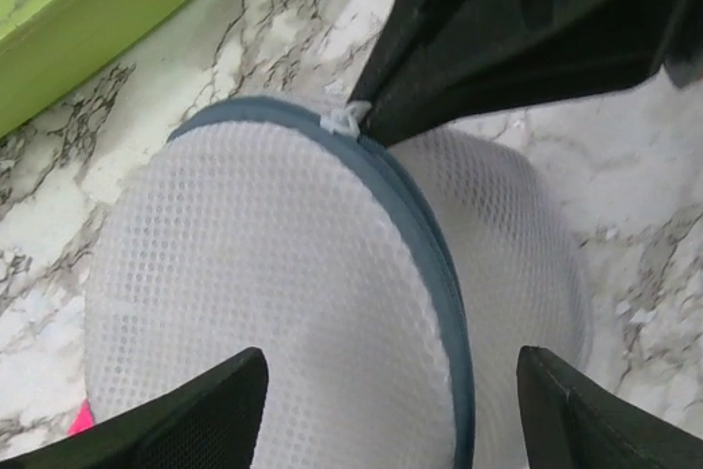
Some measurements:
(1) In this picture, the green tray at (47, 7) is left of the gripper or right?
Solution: left
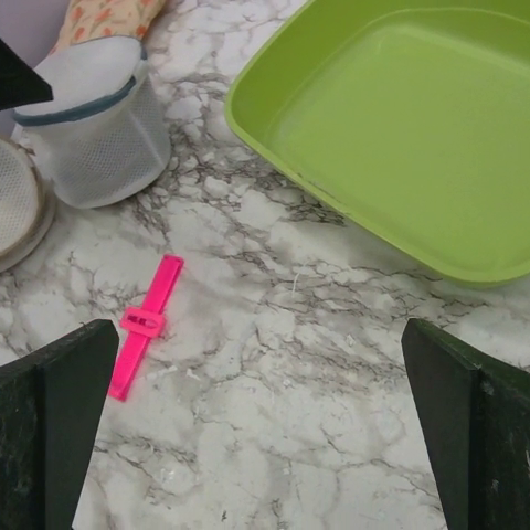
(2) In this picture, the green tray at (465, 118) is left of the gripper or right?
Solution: right
